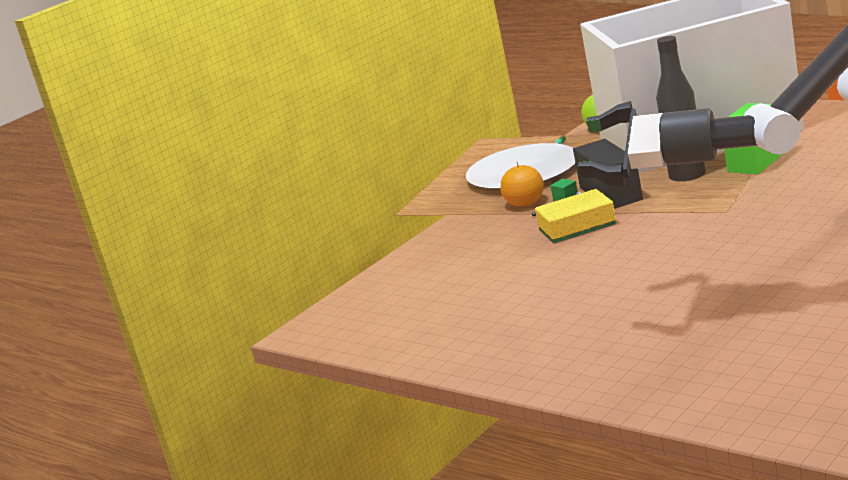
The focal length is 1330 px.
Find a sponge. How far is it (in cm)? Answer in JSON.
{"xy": [575, 216], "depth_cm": 203.2}
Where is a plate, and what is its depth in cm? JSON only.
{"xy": [531, 154], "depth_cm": 239.9}
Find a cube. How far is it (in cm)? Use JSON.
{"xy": [563, 189], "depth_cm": 216.0}
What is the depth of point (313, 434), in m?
2.467
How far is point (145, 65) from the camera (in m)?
2.104
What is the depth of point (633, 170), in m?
2.097
